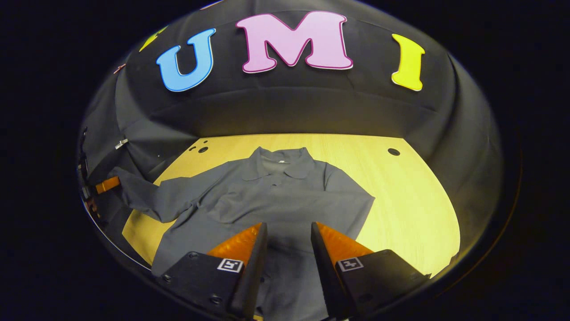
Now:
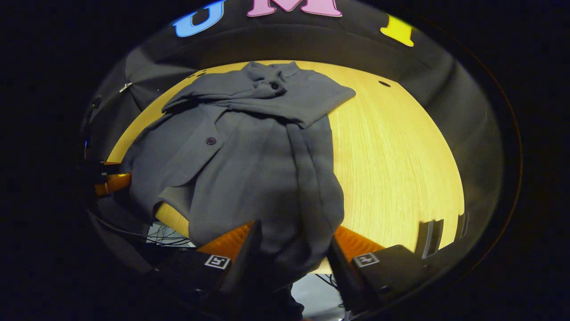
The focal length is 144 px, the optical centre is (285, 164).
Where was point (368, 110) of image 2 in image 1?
[388, 214]
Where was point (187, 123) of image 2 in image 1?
hidden
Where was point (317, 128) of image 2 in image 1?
hidden
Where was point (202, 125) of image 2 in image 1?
hidden
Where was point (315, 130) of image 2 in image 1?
hidden
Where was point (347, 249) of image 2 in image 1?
on the gripper
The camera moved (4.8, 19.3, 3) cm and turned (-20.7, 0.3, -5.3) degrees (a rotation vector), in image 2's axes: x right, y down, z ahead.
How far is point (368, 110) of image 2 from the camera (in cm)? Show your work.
In image 1: (388, 214)
Lens distortion: too large to triangulate
Depth: about 26.4 cm
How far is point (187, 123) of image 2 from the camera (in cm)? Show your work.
In image 1: hidden, so can't triangulate
Depth: about 23.7 cm
